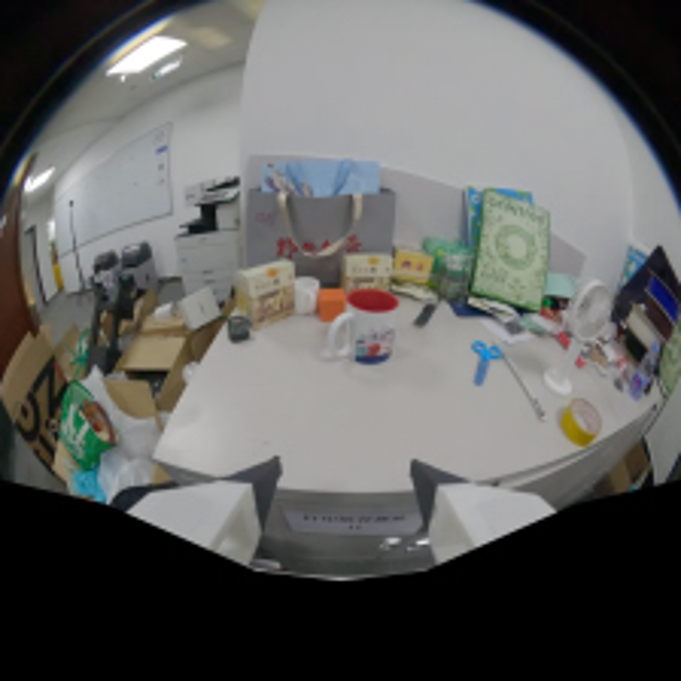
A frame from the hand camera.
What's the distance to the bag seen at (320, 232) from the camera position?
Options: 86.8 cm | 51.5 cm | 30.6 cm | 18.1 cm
51.5 cm
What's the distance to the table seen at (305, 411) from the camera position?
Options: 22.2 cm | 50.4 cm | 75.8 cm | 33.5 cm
33.5 cm
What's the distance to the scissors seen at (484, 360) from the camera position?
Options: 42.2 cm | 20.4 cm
42.2 cm
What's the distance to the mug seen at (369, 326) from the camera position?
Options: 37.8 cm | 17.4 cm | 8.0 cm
37.8 cm
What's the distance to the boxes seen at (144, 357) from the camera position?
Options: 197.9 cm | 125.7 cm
125.7 cm
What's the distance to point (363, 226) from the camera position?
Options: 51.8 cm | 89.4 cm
51.8 cm
